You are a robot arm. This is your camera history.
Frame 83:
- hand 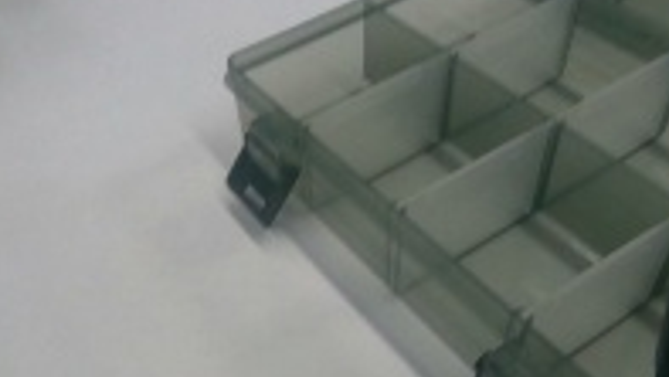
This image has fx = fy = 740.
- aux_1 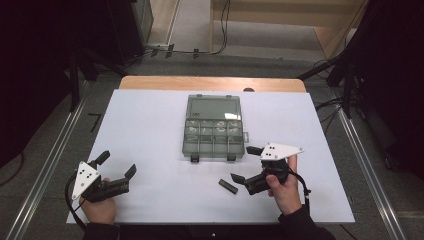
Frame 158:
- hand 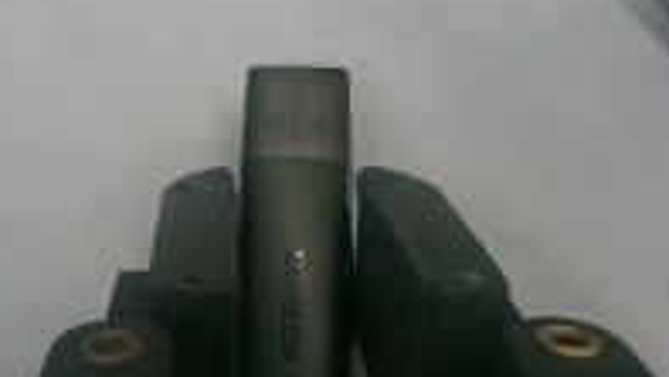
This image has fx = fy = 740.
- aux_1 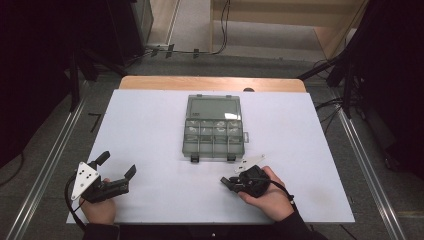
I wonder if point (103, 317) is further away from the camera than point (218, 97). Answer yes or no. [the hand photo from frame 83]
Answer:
no
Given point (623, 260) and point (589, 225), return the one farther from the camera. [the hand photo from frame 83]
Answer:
point (589, 225)
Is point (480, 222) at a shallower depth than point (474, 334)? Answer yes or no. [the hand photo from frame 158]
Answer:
no
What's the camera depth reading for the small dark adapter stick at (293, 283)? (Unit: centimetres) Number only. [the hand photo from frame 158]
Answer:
9.6
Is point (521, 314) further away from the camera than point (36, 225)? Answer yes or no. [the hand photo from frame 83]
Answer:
no
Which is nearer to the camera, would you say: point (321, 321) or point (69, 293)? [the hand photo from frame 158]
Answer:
point (321, 321)
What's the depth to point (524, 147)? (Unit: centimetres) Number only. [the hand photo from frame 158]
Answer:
12.7
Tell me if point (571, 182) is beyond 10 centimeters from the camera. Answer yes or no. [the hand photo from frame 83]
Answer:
yes
